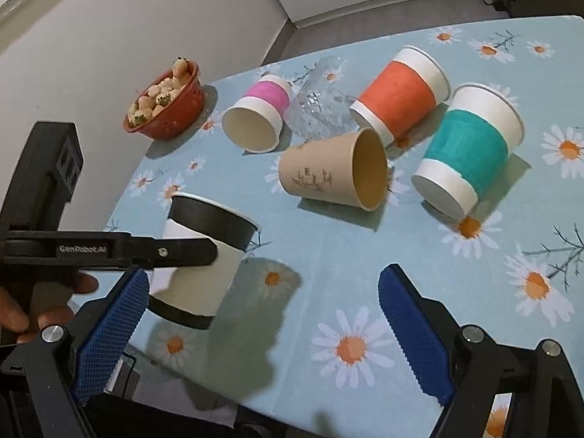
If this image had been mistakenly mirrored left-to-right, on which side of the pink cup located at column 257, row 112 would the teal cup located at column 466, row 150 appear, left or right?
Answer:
left
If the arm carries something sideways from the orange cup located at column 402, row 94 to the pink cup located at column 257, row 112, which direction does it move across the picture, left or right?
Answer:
left
